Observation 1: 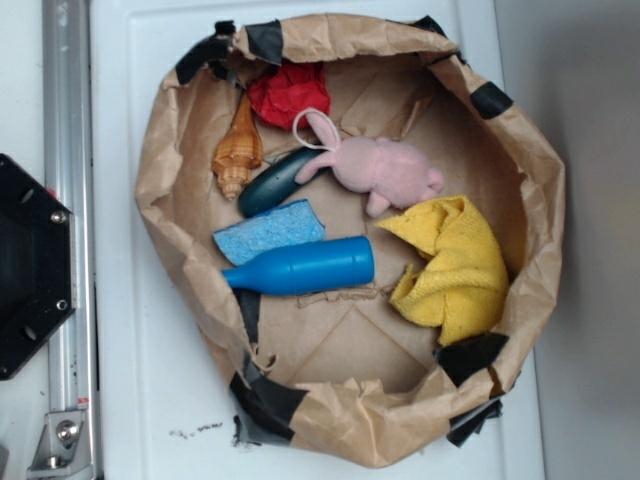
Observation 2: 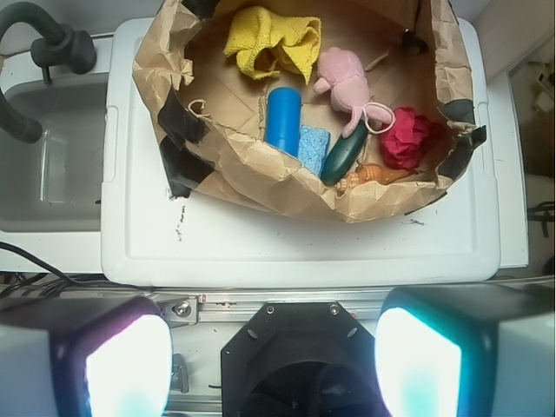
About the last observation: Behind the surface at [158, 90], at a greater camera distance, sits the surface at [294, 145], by 6.8 cm.
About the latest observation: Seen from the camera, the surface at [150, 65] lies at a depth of 20.8 cm.
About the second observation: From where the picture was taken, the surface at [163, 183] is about 31.8 cm away.
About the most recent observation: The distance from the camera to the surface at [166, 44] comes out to 20.3 cm.
